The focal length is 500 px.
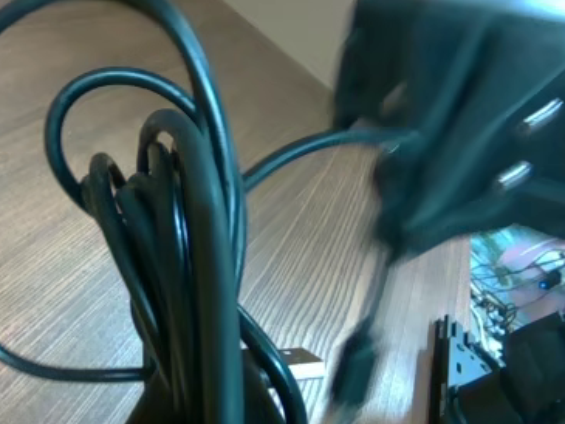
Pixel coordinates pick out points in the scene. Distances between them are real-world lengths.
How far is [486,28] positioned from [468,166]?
0.145 ft

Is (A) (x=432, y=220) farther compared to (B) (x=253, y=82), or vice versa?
(B) (x=253, y=82)

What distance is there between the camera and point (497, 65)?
14.3 cm

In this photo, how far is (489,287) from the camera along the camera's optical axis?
2592mm

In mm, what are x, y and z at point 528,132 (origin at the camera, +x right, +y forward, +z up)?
(74, 164, 24)

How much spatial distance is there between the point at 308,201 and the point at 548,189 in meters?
0.495

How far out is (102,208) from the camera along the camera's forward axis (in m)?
0.090

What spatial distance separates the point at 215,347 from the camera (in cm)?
7.1

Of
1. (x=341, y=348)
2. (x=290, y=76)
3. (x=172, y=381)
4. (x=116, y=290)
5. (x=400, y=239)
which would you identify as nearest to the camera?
(x=172, y=381)

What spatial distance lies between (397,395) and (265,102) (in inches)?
17.79

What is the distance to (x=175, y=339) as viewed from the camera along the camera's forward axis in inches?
2.98

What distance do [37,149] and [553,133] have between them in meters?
0.412

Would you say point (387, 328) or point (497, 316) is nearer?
point (387, 328)

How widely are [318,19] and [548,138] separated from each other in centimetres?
81.1

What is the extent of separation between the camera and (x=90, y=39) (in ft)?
1.968

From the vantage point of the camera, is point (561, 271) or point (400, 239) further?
point (561, 271)

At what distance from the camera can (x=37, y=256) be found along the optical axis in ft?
1.222

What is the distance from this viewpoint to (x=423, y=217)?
0.414 ft

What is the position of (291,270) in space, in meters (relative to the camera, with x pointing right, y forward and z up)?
(0.008, 0.557, -0.063)

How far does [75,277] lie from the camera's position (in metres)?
0.382

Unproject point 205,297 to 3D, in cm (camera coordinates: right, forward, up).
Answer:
(-1.2, 7.3, -1.3)

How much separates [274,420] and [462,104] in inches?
4.02

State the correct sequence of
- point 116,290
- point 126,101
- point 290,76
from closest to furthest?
point 116,290, point 126,101, point 290,76
